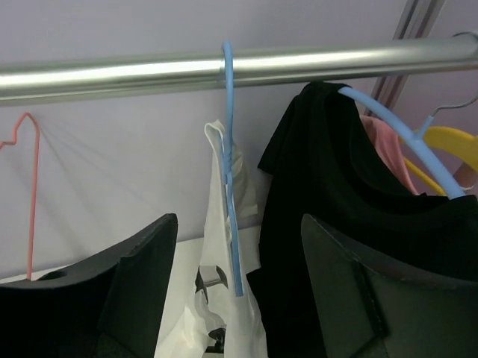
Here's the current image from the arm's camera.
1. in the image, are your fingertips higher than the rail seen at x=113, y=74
no
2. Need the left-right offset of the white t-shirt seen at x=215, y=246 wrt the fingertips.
left: 34 mm
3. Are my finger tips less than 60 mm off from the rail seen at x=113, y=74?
no
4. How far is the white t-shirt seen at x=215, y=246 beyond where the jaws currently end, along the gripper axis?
roughly 107 mm
